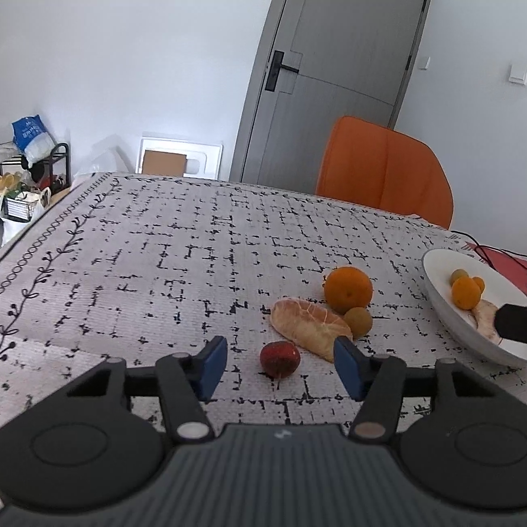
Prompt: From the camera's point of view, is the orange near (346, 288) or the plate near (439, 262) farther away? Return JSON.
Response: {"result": "plate"}

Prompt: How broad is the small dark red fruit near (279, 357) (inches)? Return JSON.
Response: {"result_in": 1}

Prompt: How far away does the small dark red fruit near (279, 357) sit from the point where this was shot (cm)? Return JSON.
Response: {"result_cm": 18}

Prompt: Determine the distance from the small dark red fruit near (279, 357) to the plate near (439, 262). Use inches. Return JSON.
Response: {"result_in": 10}

